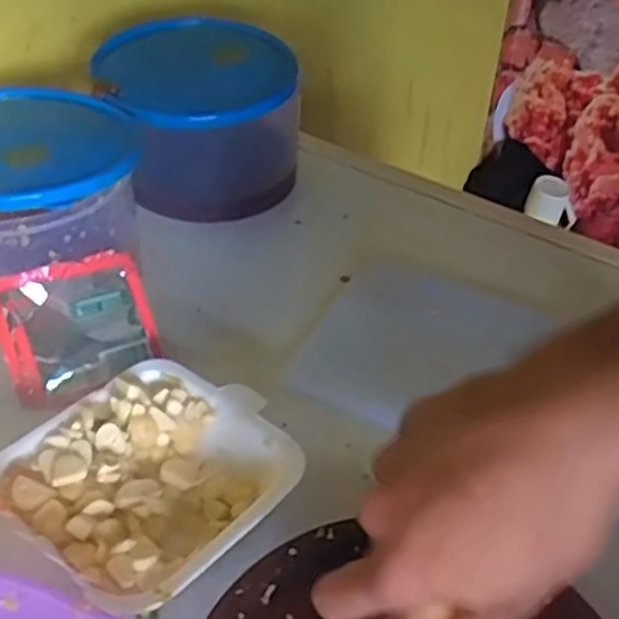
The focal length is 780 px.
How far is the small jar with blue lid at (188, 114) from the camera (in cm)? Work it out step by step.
Opposite edges: (89, 74), (299, 74)
True size ≈ 15.9 cm
Size in pixels = 299 − 89 = 210 px
Depth = focal length × true size / size in pixels = 780 × 15.9 / 210 = 59.1 cm
